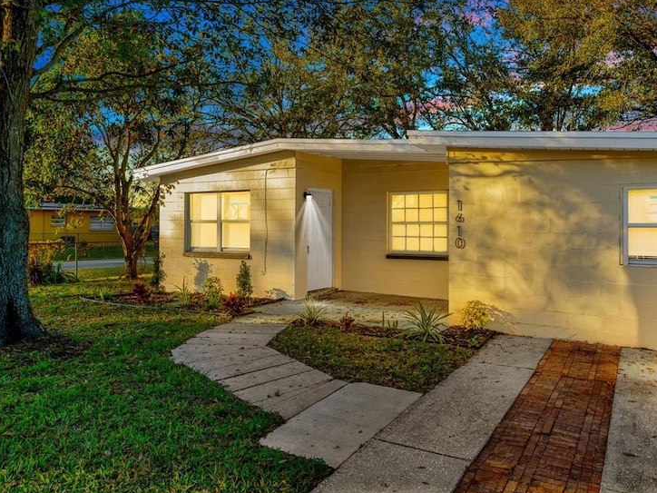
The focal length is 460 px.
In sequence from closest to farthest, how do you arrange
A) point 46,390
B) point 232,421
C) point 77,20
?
point 232,421 < point 46,390 < point 77,20

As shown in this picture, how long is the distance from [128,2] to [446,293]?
7088 millimetres

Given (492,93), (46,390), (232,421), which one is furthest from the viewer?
(492,93)

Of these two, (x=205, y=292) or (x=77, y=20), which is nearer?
(x=77, y=20)

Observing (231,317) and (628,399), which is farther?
(231,317)

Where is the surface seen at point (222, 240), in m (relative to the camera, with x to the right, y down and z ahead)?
(-2.31, -0.16, 10.59)

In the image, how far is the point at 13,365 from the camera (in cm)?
528

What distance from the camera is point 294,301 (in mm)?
9004

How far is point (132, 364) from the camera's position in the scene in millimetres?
5304

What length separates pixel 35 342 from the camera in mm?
6046

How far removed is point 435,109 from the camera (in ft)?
45.1

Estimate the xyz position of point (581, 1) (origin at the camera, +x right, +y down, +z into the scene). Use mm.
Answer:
(5321, -5154, 9089)

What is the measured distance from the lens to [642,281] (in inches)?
215

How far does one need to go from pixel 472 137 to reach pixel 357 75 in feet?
24.1

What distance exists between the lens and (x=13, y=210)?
602cm

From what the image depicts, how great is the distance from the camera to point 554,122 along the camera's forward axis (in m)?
12.5

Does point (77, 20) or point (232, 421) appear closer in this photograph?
point (232, 421)

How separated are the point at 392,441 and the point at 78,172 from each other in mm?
11542

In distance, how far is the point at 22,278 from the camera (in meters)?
6.18

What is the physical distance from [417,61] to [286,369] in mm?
9454

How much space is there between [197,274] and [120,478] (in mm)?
7947

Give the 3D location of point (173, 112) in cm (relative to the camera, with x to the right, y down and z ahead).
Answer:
(-278, -245, 861)

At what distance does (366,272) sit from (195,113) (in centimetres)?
626
